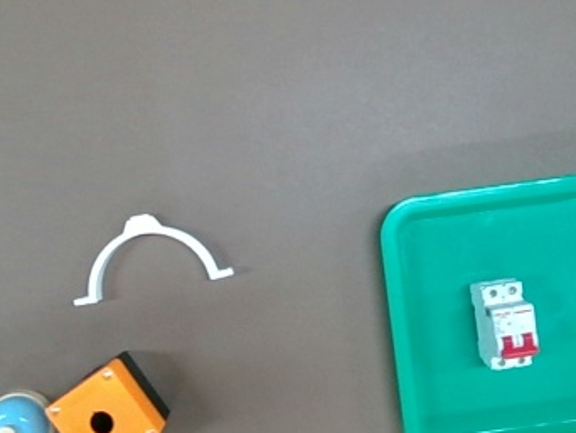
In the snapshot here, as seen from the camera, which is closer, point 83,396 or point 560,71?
point 83,396

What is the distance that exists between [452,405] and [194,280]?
10.85 inches

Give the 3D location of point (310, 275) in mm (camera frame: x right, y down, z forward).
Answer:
(22, 56, 619)

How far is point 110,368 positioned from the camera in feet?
1.847

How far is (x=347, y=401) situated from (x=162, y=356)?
0.184m

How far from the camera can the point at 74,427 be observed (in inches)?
22.31

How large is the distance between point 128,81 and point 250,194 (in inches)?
6.06

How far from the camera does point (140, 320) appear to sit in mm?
622

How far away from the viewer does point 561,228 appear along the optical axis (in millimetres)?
615

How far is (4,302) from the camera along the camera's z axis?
62.2cm

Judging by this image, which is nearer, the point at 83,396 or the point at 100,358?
the point at 83,396

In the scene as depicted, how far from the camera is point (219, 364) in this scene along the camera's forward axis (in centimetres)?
62.3

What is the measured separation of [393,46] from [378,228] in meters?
0.169

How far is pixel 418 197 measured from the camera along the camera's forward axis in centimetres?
59.2

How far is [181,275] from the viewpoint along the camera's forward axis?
0.620 metres

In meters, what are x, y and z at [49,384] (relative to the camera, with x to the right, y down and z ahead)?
(-0.232, 0.164, 0.625)

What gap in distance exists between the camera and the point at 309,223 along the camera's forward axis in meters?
0.617

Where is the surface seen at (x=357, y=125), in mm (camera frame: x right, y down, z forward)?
(65, -84, 613)

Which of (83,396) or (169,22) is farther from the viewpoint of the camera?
(169,22)

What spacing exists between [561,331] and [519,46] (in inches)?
10.67

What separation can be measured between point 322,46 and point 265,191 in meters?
0.144
